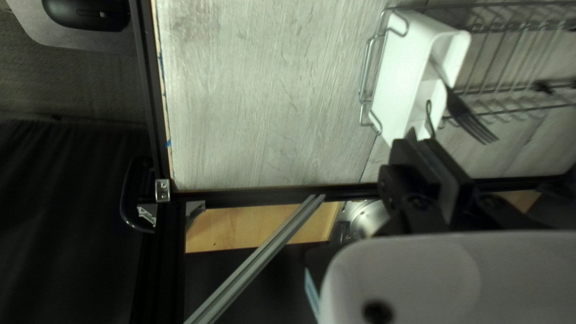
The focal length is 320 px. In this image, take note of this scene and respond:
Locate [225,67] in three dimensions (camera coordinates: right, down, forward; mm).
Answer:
(-70, -112, 389)

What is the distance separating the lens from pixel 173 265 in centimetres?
40.9

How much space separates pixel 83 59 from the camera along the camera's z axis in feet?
3.95

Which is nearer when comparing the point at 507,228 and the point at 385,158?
the point at 507,228

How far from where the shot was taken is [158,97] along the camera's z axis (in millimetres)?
400

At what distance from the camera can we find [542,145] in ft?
1.97

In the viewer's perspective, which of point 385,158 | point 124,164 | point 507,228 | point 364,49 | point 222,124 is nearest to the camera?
point 507,228

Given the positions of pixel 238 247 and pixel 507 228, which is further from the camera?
pixel 238 247

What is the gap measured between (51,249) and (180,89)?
73.2cm

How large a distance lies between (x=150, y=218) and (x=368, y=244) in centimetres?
45.6

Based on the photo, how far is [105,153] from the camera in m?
1.19

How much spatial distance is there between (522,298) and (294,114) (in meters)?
0.40

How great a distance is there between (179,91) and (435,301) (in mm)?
383

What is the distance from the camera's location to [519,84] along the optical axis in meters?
0.49

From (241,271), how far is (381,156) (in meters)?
0.29

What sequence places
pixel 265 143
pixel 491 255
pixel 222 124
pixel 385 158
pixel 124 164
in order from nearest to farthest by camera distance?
pixel 491 255, pixel 222 124, pixel 265 143, pixel 385 158, pixel 124 164

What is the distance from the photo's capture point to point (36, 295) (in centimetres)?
74.9

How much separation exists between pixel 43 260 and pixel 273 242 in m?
0.71

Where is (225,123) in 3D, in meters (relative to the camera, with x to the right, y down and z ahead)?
(-0.080, -0.049, 0.439)

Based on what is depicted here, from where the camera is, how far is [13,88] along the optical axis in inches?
48.13

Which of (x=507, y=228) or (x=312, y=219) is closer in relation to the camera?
(x=507, y=228)

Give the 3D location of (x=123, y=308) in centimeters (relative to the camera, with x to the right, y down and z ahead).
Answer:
(-37.8, 34.9, 76.0)

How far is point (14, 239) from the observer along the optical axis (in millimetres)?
851
